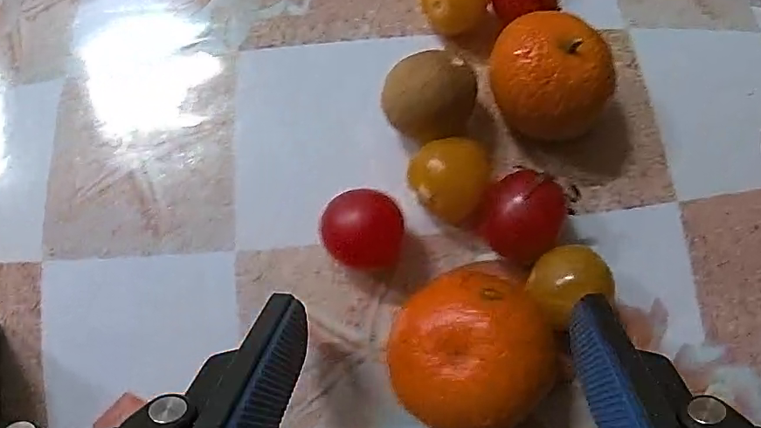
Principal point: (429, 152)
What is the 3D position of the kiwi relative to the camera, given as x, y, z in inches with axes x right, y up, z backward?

(-0.1, 0.7, -5.4)

